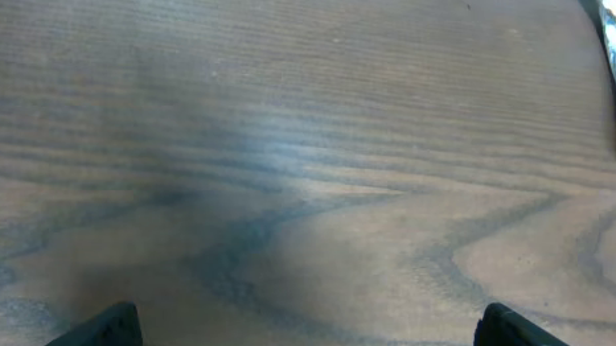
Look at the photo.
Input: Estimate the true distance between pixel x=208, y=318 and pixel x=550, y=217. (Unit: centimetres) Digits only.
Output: 20.2
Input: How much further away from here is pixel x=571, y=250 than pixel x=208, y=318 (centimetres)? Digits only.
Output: 7.0
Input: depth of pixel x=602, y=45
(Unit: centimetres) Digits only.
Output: 33.7
